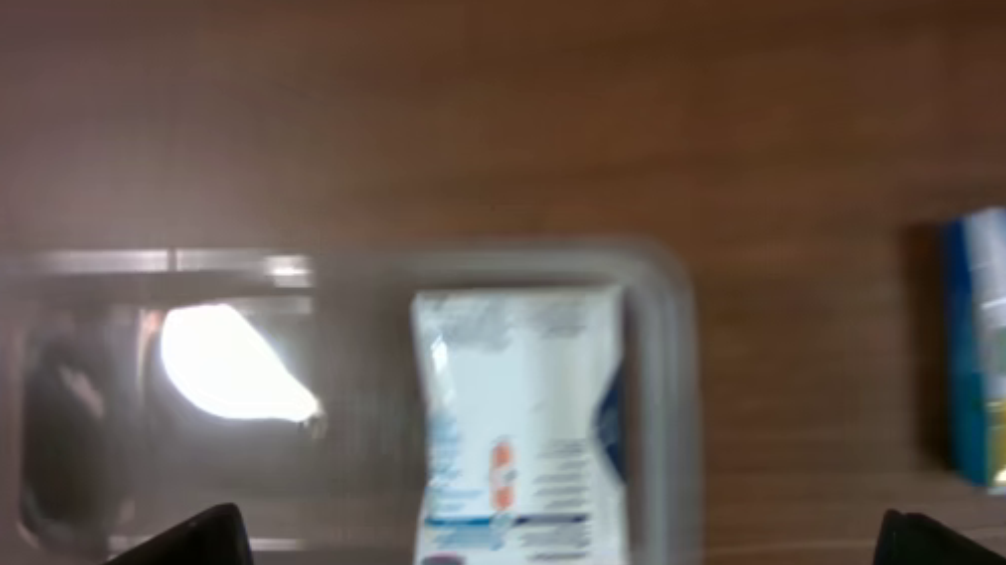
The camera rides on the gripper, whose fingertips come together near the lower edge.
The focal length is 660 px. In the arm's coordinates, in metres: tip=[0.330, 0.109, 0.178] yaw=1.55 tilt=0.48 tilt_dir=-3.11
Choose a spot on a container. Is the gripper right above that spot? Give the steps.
Container: at (87, 459)
Where the gripper would land: (593, 414)
Gap right in the image ≈ -0.238 m
Gap up in the image ≈ -0.029 m
Image right, in the arm's axes = (cos(yaw), sin(yaw)) = (cos(1.55), sin(1.55)) = (0.021, 1.000)
Image up, in the arm's axes = (-sin(yaw), cos(yaw)) = (-1.000, 0.021)
Move = gap right × image right + gap up × image up = -0.238 × (0.021, 1.000) + (-0.029) × (-1.000, 0.021) = (0.024, -0.239) m
New position = tip + move = (0.330, 0.109) + (0.024, -0.239) = (0.354, -0.130) m
Length of the move = √(0.024² + (-0.239)²) = 0.240 m
Lined up (within 0.02 m)? 0.240 ≥ 0.02, so no
